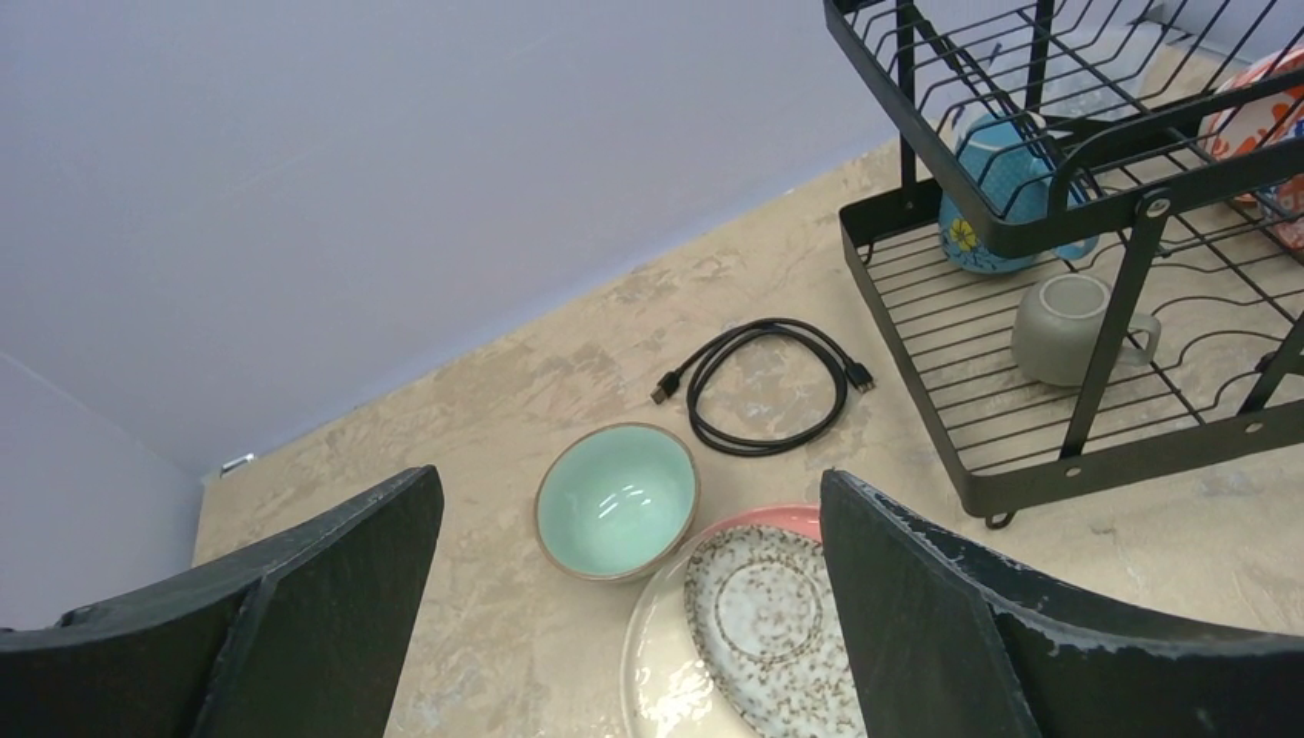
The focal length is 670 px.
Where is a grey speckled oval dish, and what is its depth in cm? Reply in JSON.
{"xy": [758, 595], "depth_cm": 42.9}
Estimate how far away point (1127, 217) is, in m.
0.252
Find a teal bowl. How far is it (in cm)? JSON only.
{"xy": [617, 491], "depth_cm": 49.3}
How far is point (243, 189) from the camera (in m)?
0.550
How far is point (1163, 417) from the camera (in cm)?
41.6
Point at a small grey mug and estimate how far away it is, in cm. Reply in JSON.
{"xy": [1066, 300], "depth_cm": 42.7}
